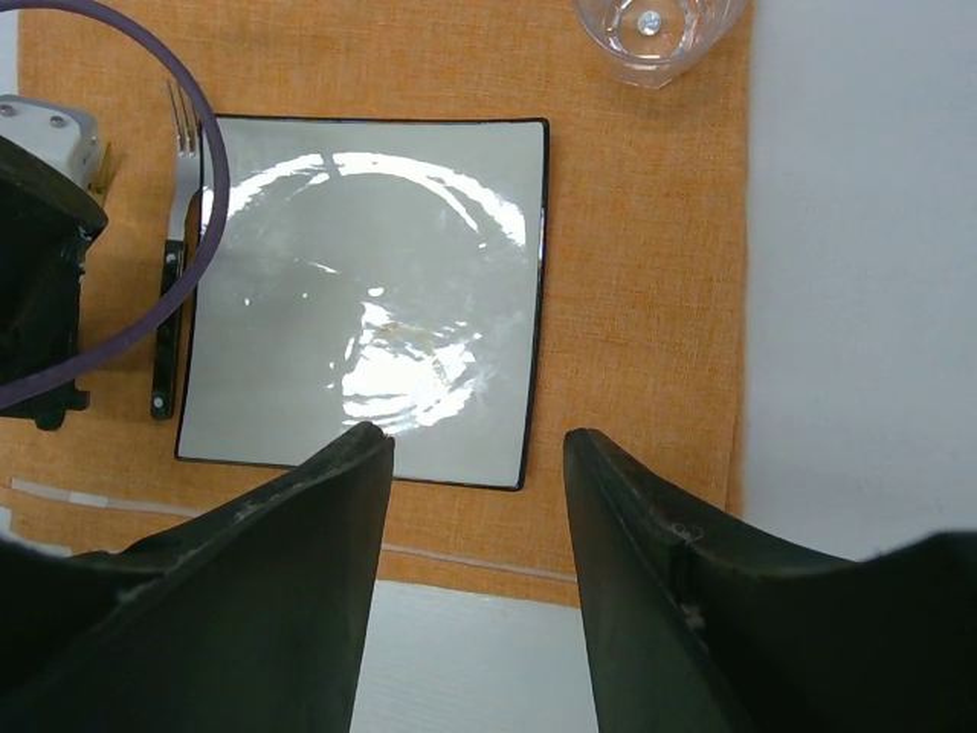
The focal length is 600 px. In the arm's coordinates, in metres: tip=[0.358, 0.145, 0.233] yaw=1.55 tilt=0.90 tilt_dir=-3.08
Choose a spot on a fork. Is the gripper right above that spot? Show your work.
Fork: pixel (171, 260)
Where the gripper would land: (516, 403)
Gap right in the image ~ -0.220 m
Gap up in the image ~ 0.087 m
Image right, in the arm's axes = (cos(yaw), sin(yaw)) = (cos(1.55), sin(1.55)) = (0.021, 1.000)
Image up, in the arm's axes = (-sin(yaw), cos(yaw)) = (-1.000, 0.021)
Move = gap right * image right + gap up * image up = -0.220 * (0.021, 1.000) + 0.087 * (-1.000, 0.021) = (-0.092, -0.218) m
Target = tip + move = (0.358, 0.145) + (-0.092, -0.218) = (0.266, -0.073) m
Distance to move = sqrt((-0.092)**2 + (-0.218)**2) = 0.237 m
Lined up (within 0.02 m)? 0.237 >= 0.02, so no
